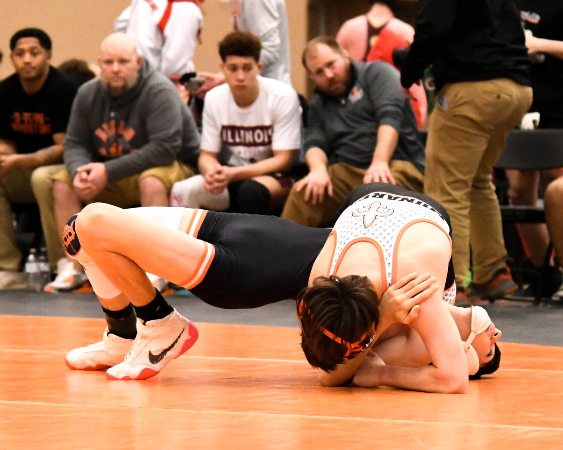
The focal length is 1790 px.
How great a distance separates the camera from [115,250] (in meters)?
5.40

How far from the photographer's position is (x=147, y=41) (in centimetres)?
1265

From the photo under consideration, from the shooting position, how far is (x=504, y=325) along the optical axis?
8477 mm

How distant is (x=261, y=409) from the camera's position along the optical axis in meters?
4.76

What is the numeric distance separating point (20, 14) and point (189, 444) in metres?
15.1

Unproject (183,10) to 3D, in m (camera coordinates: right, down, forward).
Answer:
(-0.69, -1.51, 12.59)

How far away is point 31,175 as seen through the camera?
12180 mm

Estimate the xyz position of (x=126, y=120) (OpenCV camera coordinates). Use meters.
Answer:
(-0.99, -0.67, 11.41)

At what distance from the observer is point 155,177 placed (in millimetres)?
11109

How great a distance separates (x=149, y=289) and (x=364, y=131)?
522 cm

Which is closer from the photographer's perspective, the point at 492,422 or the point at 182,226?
the point at 492,422

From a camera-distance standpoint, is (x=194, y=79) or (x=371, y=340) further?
(x=194, y=79)

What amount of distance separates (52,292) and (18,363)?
4.84 m

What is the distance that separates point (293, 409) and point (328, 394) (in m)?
0.54

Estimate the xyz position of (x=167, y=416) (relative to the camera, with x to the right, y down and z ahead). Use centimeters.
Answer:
(-29, 48, 453)

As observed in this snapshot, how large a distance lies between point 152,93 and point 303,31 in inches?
317

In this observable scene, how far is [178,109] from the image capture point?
11.4m

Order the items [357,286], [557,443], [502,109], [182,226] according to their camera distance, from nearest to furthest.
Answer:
[557,443]
[357,286]
[182,226]
[502,109]

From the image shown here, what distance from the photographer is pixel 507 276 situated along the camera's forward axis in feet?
32.4

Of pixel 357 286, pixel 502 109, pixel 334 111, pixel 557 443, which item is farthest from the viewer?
pixel 334 111

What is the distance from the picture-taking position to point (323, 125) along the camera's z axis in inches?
432

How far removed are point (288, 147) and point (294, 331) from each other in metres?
3.08

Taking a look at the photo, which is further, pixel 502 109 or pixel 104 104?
pixel 104 104
